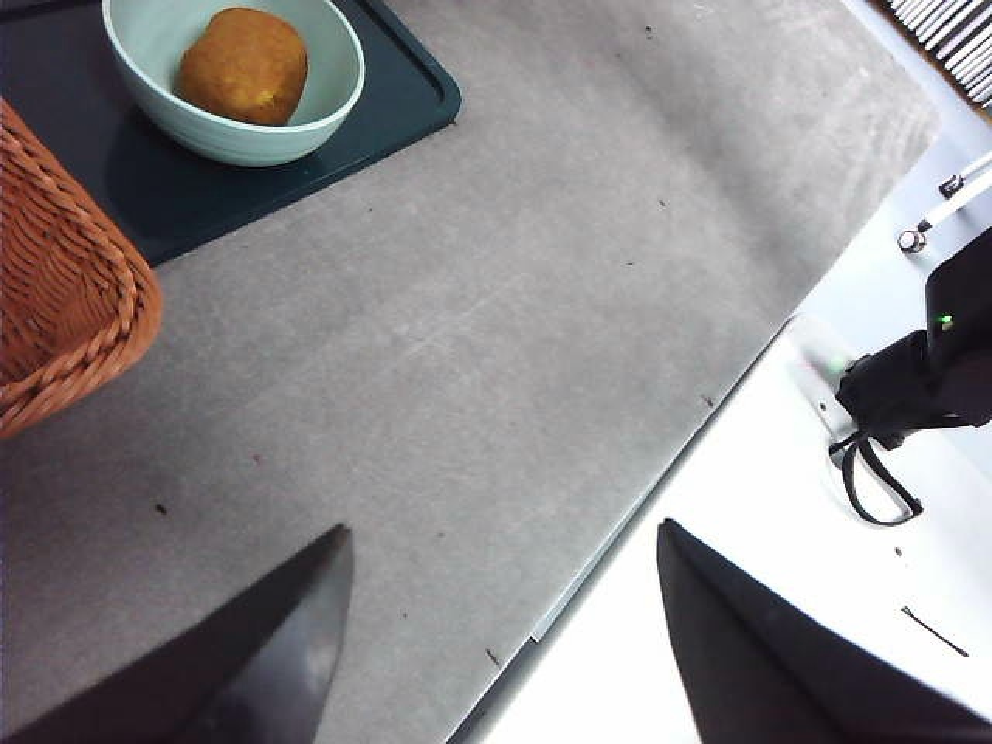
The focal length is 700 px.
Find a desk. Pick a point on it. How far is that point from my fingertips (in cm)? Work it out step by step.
Where the fingertips would meet: at (513, 542), depth: about 12.3 cm
Desk: at (467, 310), depth: about 40.5 cm
Forward = object depth - fingertip depth = 40.5 - 12.3 = 28.2 cm
Right of the fingertips: about -2.4 cm
Down from the fingertips: about -6.6 cm
Total distance = sqrt(forward^2 + right^2 + down^2) = sqrt(28.2^2 + (-2.4)^2 + (-6.6)^2) = 29.1 cm
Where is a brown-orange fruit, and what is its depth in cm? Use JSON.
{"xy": [242, 65], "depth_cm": 35.0}
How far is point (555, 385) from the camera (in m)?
0.41
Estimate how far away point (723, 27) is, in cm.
68.4
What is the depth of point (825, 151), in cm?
66.5
